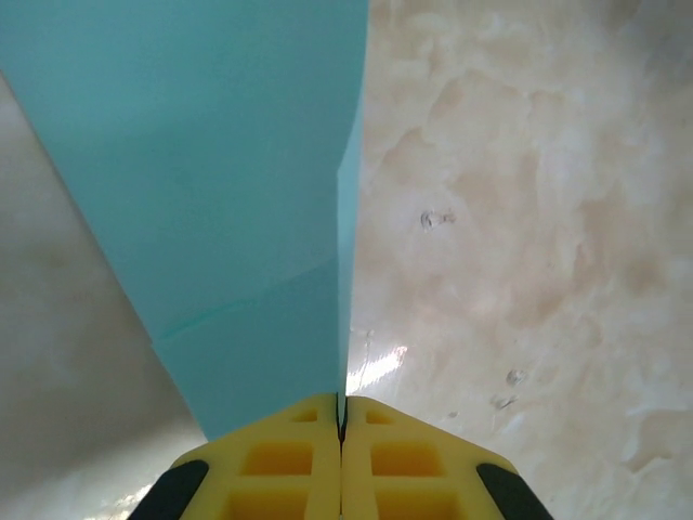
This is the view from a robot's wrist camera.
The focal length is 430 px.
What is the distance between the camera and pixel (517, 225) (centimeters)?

16.0 cm

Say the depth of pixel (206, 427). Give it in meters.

0.119 m

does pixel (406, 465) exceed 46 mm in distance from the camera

yes

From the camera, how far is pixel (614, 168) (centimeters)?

18.1 cm

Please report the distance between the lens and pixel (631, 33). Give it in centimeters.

18.2 cm

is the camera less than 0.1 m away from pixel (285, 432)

yes

